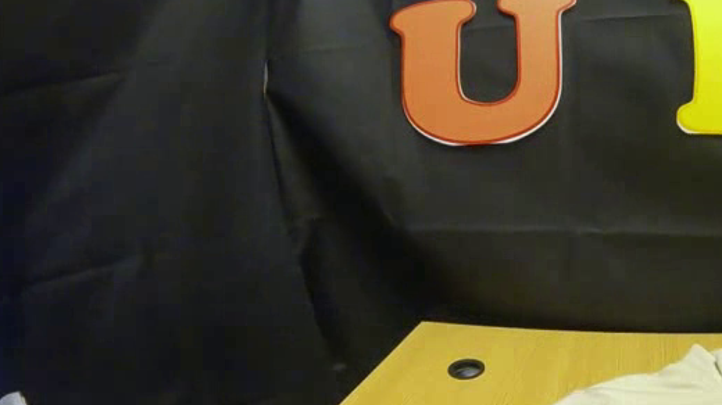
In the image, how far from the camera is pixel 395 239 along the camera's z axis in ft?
2.498

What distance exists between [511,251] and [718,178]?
13.22 inches

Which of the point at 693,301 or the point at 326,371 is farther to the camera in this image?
the point at 326,371

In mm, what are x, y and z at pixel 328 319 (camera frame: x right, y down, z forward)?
(-78, 263, 892)

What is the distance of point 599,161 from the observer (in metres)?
0.554

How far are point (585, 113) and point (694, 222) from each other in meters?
0.240

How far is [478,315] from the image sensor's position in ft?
2.311

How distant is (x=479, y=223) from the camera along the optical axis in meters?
0.667

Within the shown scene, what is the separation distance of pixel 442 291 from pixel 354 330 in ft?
0.768

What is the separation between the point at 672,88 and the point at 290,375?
0.910 metres

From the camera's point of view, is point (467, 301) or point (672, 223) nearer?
point (672, 223)

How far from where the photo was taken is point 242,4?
0.794 metres

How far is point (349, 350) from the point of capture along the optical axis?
88.6 centimetres

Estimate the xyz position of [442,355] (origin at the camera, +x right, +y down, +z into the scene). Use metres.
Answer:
(0.113, 0.263, 0.631)

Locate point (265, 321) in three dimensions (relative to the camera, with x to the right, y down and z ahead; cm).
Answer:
(-20.4, 25.1, 85.4)

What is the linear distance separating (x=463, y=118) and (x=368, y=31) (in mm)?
261

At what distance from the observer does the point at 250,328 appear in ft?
2.759

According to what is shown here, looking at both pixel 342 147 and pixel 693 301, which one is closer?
pixel 693 301

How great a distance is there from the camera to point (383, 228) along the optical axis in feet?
2.530

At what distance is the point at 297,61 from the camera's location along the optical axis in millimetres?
814

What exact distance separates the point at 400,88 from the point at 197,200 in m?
0.421
